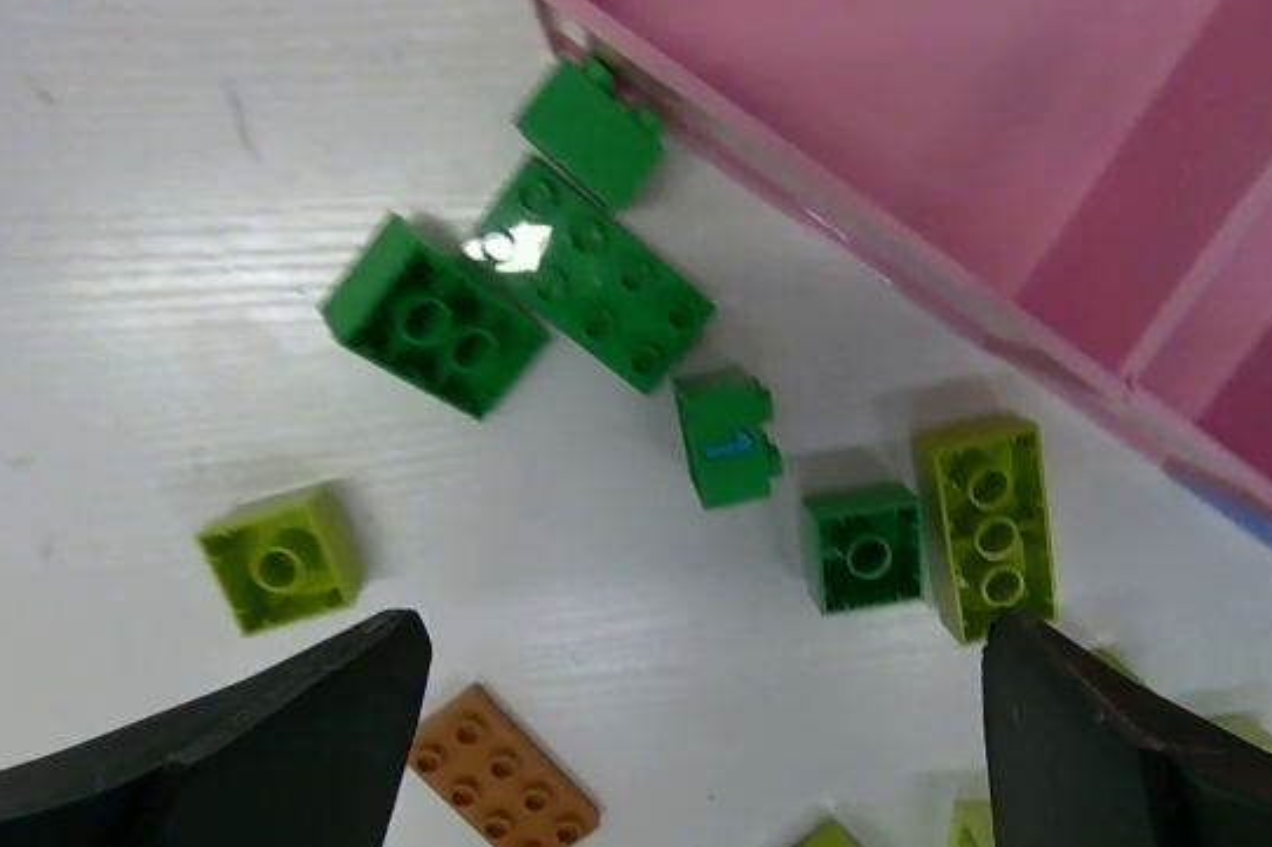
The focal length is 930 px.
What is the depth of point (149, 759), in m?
0.09
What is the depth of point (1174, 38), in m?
0.25
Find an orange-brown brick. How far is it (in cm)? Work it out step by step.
Position in the image: (501, 775)
Edge pixels: (465, 817), (538, 747)
Size in the image = √((538 − 465)² + (817 − 747)²) = 101 px
Actual size ≈ 3.3 cm
Distance = focal length × actual size / size in the image = 930 × 3.3 / 101 = 30.4 cm
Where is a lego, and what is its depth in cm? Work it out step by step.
Position in the image: (592, 270)
Edge pixels: (497, 203), (684, 356)
Size in the image = √((684 − 497)² + (356 − 203)²) = 242 px
Actual size ≈ 6.2 cm
Distance = focal length × actual size / size in the image = 930 × 6.2 / 242 = 23.8 cm
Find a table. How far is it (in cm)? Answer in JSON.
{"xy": [146, 245], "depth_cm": 23.7}
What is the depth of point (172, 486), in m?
0.26
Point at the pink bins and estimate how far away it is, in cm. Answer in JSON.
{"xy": [1012, 153], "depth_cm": 25.3}
